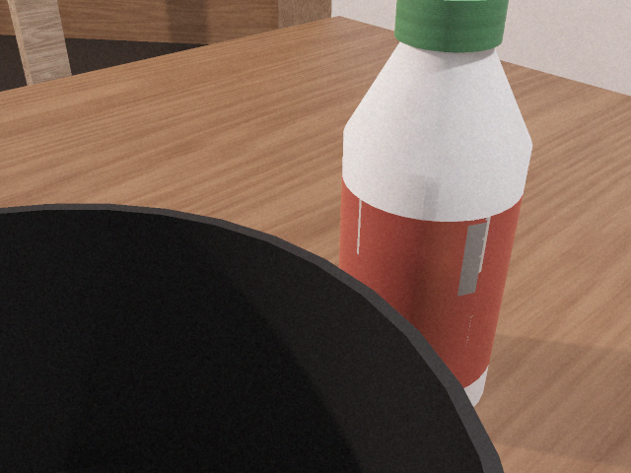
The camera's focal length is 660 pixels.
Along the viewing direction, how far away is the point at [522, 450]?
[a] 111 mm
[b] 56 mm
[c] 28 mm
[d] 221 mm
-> d
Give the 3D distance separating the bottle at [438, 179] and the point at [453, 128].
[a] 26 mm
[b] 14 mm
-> b
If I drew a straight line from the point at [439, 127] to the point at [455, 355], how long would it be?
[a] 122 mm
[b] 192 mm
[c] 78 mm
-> c
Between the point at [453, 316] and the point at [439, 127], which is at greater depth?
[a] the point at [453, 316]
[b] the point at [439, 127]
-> a
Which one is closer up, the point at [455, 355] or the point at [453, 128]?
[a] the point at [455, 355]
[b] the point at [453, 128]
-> b
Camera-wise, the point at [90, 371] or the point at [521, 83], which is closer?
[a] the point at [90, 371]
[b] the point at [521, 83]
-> a
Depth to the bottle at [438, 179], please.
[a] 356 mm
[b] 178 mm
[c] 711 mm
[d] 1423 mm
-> b
